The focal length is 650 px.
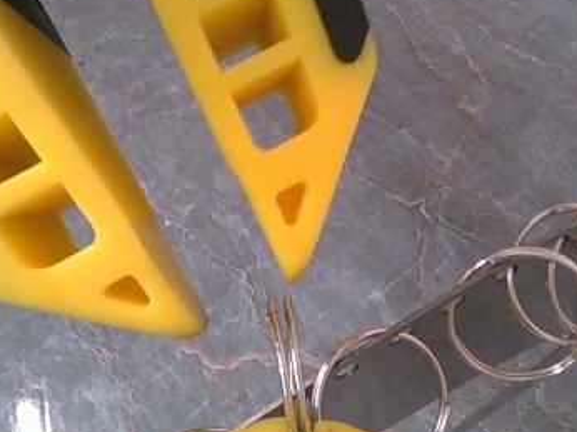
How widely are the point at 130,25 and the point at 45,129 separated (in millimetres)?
344

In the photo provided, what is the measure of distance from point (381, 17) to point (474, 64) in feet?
0.216

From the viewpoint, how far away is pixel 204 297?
0.298m

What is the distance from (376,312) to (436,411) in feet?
0.161

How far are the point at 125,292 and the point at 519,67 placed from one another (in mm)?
312

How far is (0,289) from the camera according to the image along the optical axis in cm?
9.3

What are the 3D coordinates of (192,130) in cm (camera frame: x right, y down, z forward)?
(-5.2, -4.6, 35.4)

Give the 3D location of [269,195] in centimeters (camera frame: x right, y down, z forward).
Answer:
(-0.3, -0.3, 9.7)

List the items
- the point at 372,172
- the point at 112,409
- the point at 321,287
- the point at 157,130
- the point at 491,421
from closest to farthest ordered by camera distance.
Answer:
the point at 491,421 < the point at 112,409 < the point at 321,287 < the point at 372,172 < the point at 157,130

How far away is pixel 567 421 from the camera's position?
0.821ft

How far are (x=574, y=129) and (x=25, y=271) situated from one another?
302 mm

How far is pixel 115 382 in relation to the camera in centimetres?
28.0

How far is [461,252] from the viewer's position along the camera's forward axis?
29.6cm

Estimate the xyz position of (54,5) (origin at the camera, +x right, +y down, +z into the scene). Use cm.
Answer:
(-15.2, -13.7, 42.7)

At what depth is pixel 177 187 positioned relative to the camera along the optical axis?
334mm

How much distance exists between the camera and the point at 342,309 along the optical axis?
11.30 inches

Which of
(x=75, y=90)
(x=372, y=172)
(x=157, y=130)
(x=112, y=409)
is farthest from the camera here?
(x=157, y=130)

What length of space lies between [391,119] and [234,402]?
167 mm

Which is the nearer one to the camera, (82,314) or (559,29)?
(82,314)

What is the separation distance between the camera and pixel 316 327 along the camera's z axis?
0.284m

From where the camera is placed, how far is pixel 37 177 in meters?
0.089

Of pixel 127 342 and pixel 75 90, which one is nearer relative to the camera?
pixel 75 90

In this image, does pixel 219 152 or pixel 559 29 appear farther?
pixel 559 29
